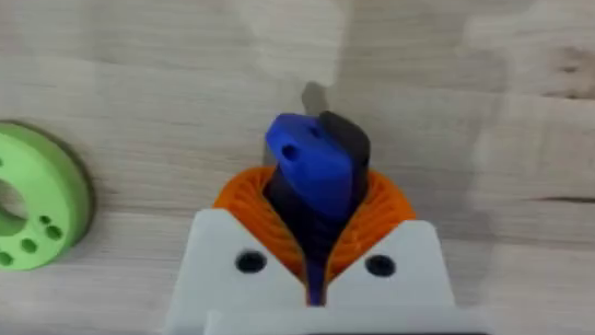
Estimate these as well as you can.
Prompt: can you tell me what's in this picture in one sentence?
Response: a gripper with orange fingers and a white base is around a blue and black object, with a light green ring-shaped piece with holes off to the left.

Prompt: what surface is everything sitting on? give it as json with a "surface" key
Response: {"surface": "light wood with visible grain"}

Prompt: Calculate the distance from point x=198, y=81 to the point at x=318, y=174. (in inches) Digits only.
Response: 3.9

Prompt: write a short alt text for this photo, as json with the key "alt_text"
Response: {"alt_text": "orange gripper fingers around a blue and black object, with a green ring-shaped piece nearby"}

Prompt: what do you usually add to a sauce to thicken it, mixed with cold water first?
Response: cornstarch

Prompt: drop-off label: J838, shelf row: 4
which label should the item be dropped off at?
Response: label J838

